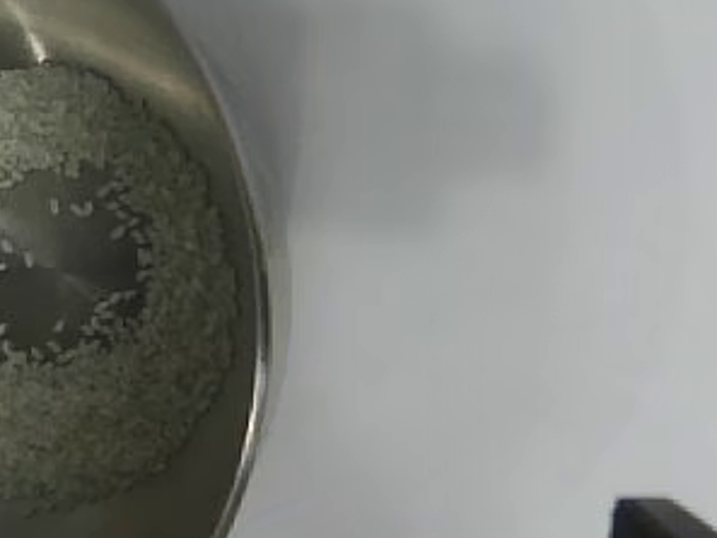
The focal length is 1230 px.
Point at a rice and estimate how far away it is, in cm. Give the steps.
Pixel: (63, 420)
Opposite edges: (0, 75), (98, 500)
Size in the image = sqrt((98 - 0)^2 + (500 - 75)^2) = 436 px
Actual size: about 13.2 cm
Depth = focal length * actual size / size in the image = 1230 * 13.2 / 436 = 37.2 cm
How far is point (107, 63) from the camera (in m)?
0.366
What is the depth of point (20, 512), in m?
0.362
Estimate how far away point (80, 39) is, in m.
0.365
